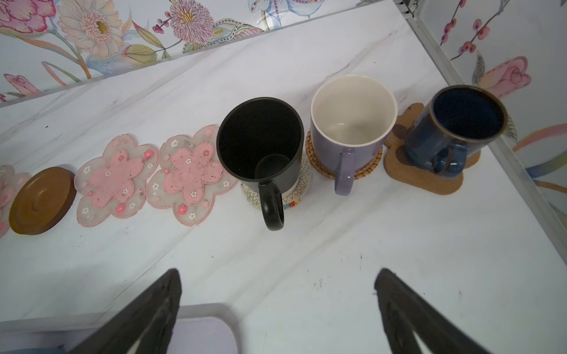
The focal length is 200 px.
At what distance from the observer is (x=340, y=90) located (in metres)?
0.235

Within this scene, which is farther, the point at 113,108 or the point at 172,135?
the point at 113,108

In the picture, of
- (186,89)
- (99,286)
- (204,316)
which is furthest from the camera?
(186,89)

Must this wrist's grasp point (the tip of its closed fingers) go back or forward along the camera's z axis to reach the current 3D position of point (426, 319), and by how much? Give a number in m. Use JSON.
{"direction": "back", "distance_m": 0.030}

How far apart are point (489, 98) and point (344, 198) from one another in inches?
6.77

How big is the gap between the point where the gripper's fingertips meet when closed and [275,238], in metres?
0.170

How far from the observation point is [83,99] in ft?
1.425

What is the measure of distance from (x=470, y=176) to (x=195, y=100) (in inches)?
17.28

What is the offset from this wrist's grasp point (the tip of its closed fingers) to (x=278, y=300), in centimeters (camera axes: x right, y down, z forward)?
(0.4, 9.7, 13.9)

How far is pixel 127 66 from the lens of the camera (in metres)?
0.481

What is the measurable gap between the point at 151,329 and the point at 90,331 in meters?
0.286

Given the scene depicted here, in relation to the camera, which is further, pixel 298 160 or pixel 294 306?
pixel 294 306

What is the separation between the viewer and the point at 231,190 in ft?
0.971

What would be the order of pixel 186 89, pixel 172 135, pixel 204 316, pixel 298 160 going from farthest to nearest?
pixel 186 89 → pixel 172 135 → pixel 204 316 → pixel 298 160

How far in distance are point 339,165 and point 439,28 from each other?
1.312 ft

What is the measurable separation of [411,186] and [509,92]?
0.690ft

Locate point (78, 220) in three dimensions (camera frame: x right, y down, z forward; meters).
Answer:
(-0.316, 0.081, 0.317)

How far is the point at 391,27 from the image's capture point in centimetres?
36.7

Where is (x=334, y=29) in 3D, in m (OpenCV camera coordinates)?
(0.115, -0.254, 0.390)

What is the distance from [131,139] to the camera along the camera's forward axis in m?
0.363

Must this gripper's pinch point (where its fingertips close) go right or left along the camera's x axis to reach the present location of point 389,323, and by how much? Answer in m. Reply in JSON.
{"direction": "right", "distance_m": 0.050}

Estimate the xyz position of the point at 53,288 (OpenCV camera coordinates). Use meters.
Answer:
(-0.317, 0.164, 0.283)

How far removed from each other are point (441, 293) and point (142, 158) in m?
0.451

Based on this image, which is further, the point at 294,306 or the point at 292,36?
the point at 292,36

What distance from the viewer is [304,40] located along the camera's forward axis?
392 mm

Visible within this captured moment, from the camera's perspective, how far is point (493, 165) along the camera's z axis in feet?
0.822

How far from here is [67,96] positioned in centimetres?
44.9
